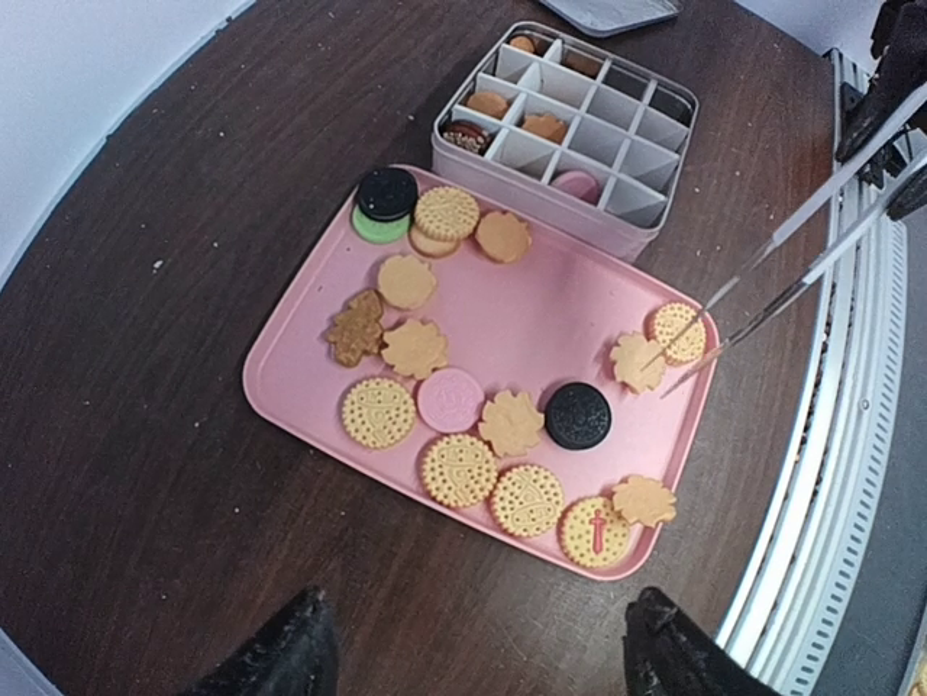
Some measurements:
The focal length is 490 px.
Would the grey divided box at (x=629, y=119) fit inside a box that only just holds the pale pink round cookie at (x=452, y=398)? No
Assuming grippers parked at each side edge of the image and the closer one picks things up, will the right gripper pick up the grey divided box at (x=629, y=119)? Yes
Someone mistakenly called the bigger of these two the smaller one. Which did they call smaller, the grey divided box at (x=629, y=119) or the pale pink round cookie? The grey divided box
